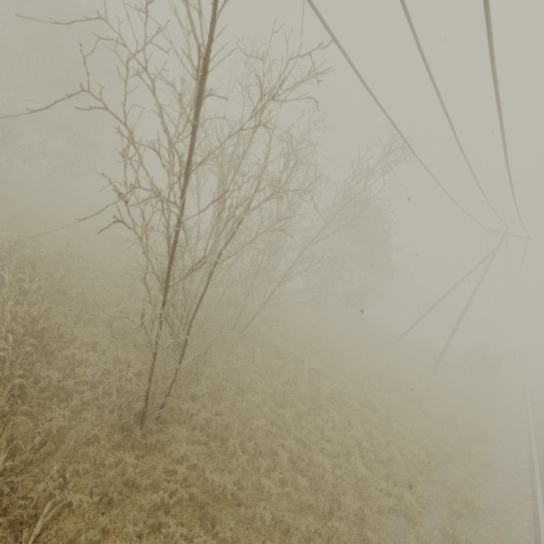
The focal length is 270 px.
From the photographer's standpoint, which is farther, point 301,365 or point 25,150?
point 25,150

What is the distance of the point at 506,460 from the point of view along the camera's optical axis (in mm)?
14039

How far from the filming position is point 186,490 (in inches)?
263

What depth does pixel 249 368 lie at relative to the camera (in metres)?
11.9

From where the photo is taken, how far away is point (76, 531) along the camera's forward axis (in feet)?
17.7

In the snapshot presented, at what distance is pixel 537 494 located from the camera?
39.8 feet

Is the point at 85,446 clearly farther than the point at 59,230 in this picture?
No

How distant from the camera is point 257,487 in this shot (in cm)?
752

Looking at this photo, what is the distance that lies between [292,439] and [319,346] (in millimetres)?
8547

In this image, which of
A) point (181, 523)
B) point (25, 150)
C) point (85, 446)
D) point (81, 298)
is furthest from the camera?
point (25, 150)

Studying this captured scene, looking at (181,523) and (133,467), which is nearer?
(181,523)

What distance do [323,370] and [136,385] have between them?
9.89 m

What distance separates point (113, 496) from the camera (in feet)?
19.4

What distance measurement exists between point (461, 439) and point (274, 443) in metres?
11.5

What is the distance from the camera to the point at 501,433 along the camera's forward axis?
1670 centimetres

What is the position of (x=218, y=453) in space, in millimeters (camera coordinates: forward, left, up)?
(8180, 1598, -5457)

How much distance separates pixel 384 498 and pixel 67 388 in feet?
34.3

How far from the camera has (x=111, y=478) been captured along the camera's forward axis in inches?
234

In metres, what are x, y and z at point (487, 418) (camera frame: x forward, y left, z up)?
(17.22, -13.64, -9.28)

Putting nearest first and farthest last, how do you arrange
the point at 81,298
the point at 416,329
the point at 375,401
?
the point at 81,298, the point at 375,401, the point at 416,329
